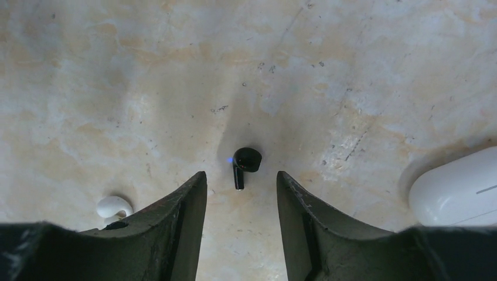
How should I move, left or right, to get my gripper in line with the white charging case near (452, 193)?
My answer: right.

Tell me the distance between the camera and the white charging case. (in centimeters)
13.5 cm from the camera.

